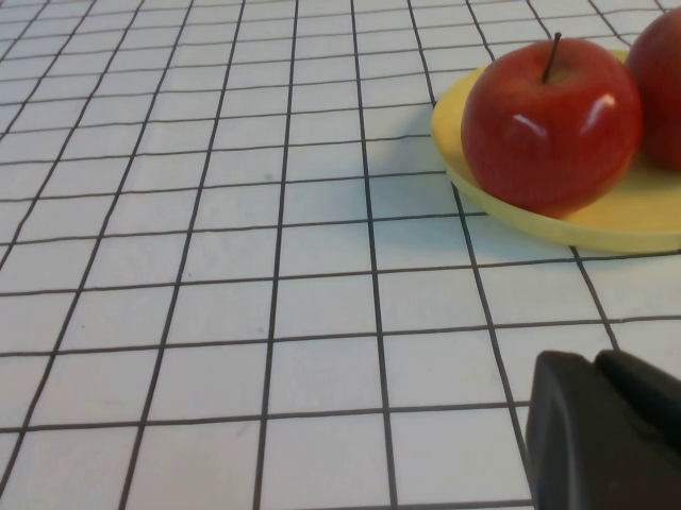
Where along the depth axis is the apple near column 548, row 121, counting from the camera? 11.1 inches.
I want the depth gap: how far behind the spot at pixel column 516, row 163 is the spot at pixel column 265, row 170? 3.6 inches.
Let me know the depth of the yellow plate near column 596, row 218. 12.8 inches.
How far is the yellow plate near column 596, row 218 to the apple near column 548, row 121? 2.8 inches.
